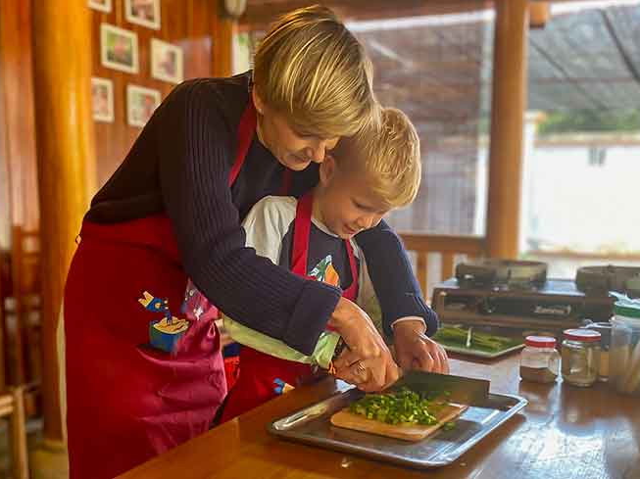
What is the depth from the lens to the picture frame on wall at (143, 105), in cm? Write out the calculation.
Edge pixels: (141, 86), (141, 127)
Real size parallel to the image plane ≈ 21.8 cm
Size in pixels = 127 - 86 = 41 px
Focal length ≈ 650 px
Distance = focal length * real size / size in pixels = 650 * 21.8 / 41 = 345.6 cm
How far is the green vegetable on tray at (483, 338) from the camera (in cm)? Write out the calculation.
Edge pixels: (434, 334), (520, 344)
Real size parallel to the image plane ≈ 18.8 cm
Size in pixels = sqrt((520 - 434)^2 + (344 - 334)^2) = 87 px
Distance = focal length * real size / size in pixels = 650 * 18.8 / 87 = 140.5 cm
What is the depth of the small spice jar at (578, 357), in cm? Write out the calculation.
Edge pixels: (580, 328), (580, 387)
Real size parallel to the image plane ≈ 10.2 cm
Size in pixels = 387 - 328 = 59 px
Distance = focal length * real size / size in pixels = 650 * 10.2 / 59 = 112.4 cm
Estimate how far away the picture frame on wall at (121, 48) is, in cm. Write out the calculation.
Edge pixels: (120, 27), (120, 71)
Real size parallel to the image plane ≈ 21.9 cm
Size in pixels = 71 - 27 = 44 px
Distance = focal length * real size / size in pixels = 650 * 21.9 / 44 = 323.5 cm
